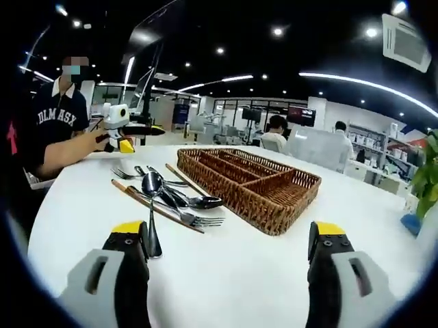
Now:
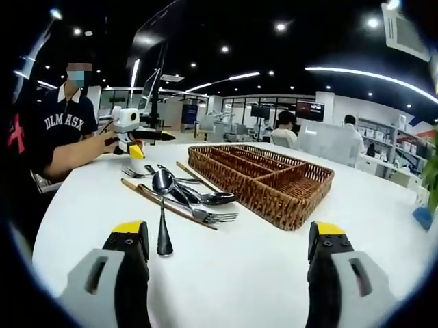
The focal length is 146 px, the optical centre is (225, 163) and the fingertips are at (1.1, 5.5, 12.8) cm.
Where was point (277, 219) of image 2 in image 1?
[262, 224]
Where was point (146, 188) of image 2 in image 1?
[135, 190]
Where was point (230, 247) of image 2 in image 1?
[218, 250]
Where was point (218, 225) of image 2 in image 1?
[205, 229]
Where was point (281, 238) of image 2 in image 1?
[267, 243]
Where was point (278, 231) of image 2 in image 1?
[263, 236]
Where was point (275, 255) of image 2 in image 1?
[261, 258]
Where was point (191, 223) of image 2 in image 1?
[179, 226]
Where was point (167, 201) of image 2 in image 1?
[156, 204]
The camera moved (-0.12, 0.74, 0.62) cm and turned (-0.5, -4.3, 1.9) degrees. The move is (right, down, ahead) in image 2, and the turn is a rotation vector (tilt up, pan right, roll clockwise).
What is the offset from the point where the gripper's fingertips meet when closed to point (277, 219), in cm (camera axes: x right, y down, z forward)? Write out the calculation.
Same point in image 1: (262, 224)
Lens distortion: small
Without the rotation = (262, 224) rotated by (0.5, 4.3, -1.9) degrees = (276, 222)
Disparity in y = 222 - 219 = 3 px, too small to triangulate
Depth by eye: about 19.4 cm
Right of the camera: about 7.6 cm
Down from the camera: about 8.2 cm
From the fingertips = (right, down, depth) - fingertips = (7.6, 8.2, 19.4) - (1.1, 5.5, 12.8) = (6.5, 2.7, 6.6) cm
Would the fingertips close on that exact spot? no
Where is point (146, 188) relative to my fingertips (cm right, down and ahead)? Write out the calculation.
Same point in image 1: (135, 190)
Lens distortion: too large to triangulate
Depth by eye: about 25.2 cm
Right of the camera: about -15.7 cm
Down from the camera: about 4.8 cm
From the fingertips = (right, down, depth) - fingertips = (-15.7, 4.8, 25.2) - (1.1, 5.5, 12.8) = (-16.8, -0.7, 12.4) cm
Would the fingertips close on that exact spot? no
